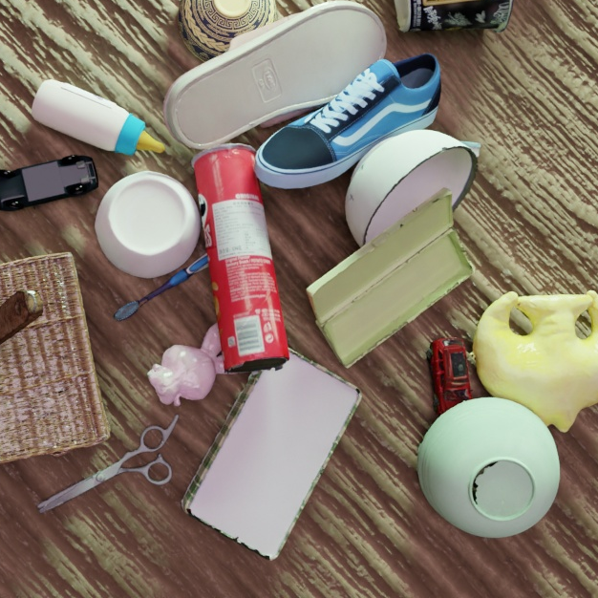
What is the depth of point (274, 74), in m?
0.924
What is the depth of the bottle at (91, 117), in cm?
94.6
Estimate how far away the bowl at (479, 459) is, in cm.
91.5
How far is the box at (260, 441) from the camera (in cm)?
92.7
